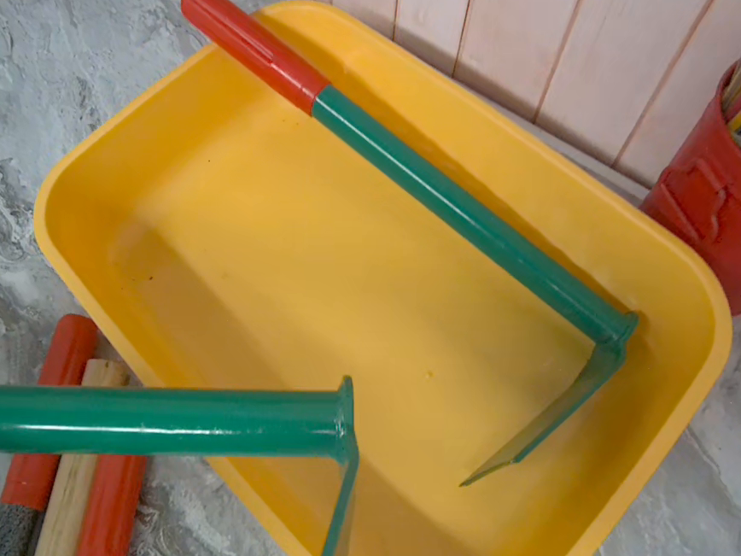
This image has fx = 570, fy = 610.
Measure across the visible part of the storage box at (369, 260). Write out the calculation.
Actual span ≈ 36.6 cm
Edges: (196, 56), (604, 535)
Apparent span = √((604 - 196)² + (535 - 56)²) = 629 px
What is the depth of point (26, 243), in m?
0.432
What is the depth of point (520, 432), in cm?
34.3
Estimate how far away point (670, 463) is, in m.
0.332
